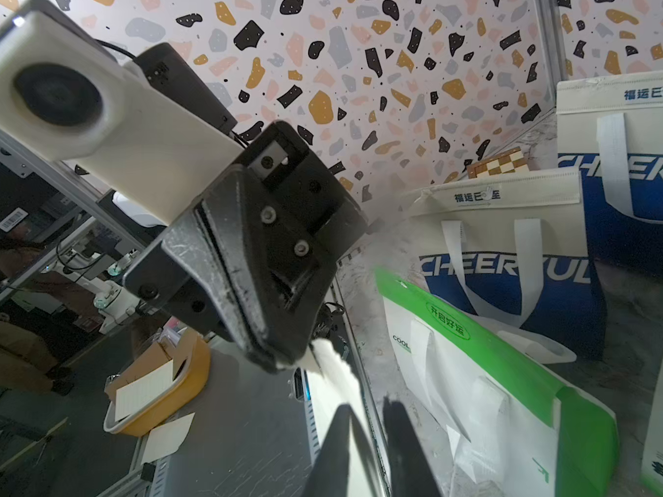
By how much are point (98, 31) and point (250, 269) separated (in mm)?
721

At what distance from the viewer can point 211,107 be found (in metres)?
0.214

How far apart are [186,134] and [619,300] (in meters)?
0.546

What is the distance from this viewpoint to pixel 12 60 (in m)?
0.105

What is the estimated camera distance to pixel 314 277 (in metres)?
0.146

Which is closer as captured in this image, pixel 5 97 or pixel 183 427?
pixel 5 97

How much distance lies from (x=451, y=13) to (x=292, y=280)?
29.69 inches

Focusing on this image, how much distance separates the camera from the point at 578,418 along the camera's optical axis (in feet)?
0.707

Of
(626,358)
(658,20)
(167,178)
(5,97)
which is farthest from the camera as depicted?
(658,20)

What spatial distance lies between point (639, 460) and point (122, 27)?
943mm

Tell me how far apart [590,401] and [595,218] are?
0.897 ft

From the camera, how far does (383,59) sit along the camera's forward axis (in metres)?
0.691

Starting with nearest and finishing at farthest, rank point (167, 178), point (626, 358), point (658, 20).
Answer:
1. point (167, 178)
2. point (626, 358)
3. point (658, 20)

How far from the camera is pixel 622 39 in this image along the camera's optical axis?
0.559 metres

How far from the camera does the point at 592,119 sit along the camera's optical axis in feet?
1.132

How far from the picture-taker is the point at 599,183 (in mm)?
369

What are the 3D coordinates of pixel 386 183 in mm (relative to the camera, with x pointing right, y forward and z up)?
(147, 840, 159)

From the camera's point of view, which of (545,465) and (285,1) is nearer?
(545,465)

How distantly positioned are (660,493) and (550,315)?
0.173 metres

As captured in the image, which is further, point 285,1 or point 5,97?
point 285,1

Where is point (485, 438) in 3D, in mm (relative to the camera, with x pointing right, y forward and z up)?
(118, 246, -135)

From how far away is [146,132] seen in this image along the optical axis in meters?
0.141

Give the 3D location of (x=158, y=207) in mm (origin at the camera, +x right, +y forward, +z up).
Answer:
(-79, 163, 18)
